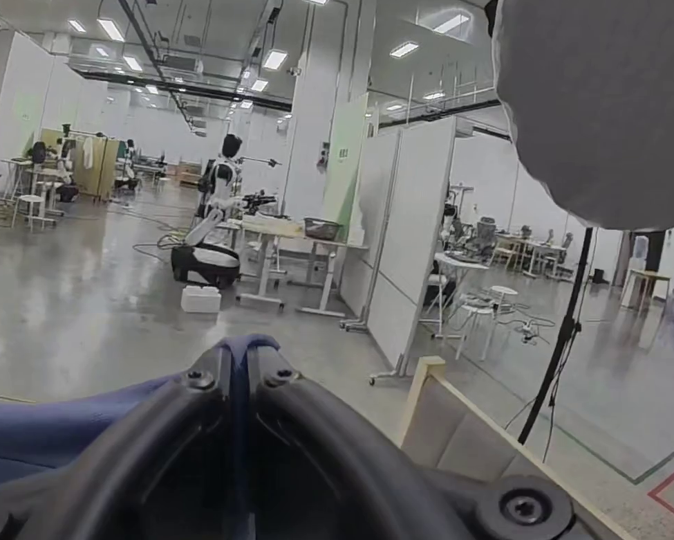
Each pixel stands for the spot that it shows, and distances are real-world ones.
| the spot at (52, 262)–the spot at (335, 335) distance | 2.844 m. |
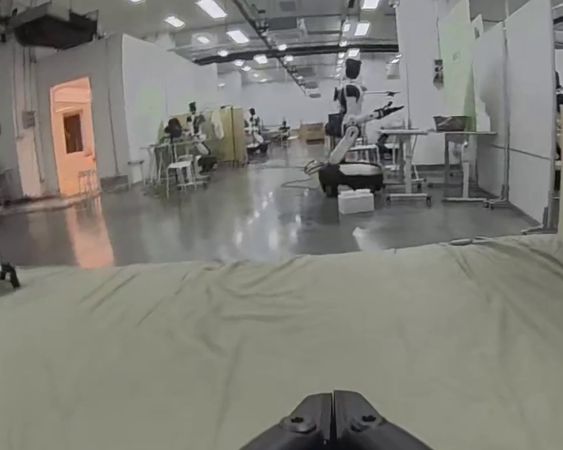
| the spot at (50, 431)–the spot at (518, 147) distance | 3.388 m. |
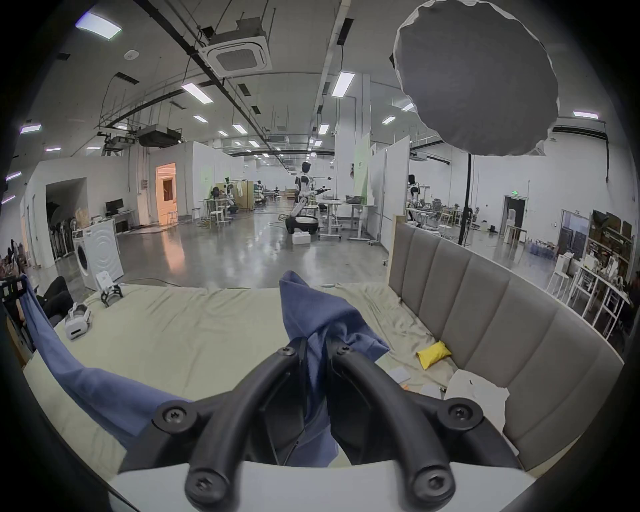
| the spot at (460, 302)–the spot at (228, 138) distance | 8.397 m. |
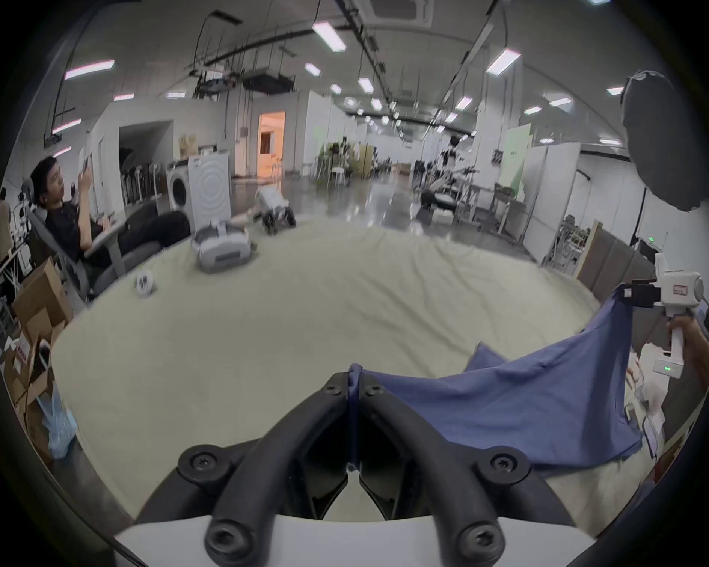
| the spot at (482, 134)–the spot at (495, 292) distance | 5.865 m. |
